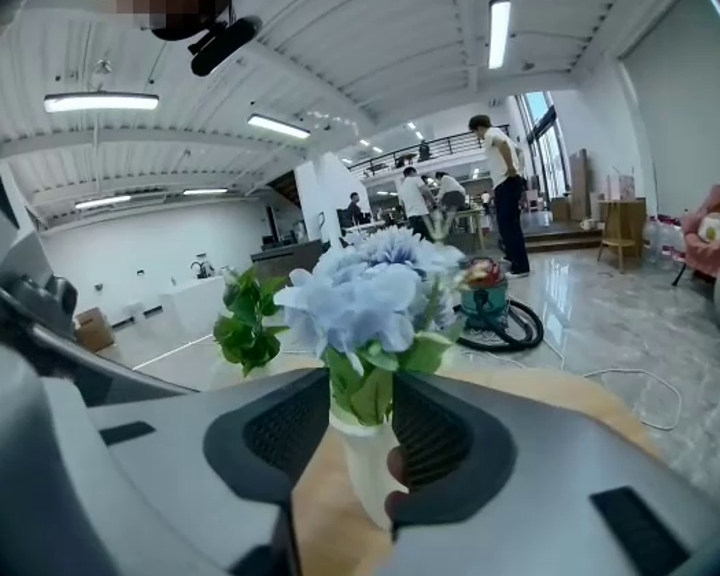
> Which is more close to camera, pixel (x=239, y=211) or pixel (x=266, y=178)?
pixel (x=266, y=178)
> Find the depth of pixel (x=261, y=273).
2.35 meters
> camera to pixel (x=461, y=349) distance pls
1.15 meters
> How far back from the lens is pixel (x=309, y=265)?
2.14 meters
> How much distance separates the camera from pixel (x=166, y=232)?
3.91 meters
> How far back from the lens is pixel (x=213, y=146)?
2.68 meters
